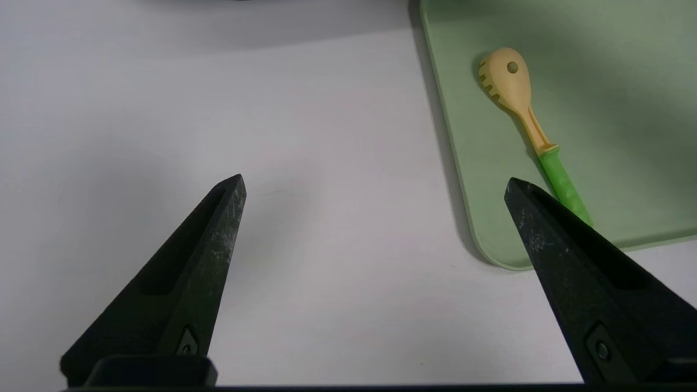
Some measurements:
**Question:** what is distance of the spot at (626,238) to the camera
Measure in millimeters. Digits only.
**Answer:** 287

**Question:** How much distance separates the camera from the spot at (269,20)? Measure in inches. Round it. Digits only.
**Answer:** 12

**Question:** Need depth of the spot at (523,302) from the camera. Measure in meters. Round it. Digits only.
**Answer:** 0.27

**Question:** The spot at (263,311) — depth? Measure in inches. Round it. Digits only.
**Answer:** 10

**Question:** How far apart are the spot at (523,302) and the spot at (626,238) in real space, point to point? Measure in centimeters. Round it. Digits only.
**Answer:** 10

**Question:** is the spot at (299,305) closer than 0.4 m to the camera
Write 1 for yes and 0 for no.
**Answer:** 1

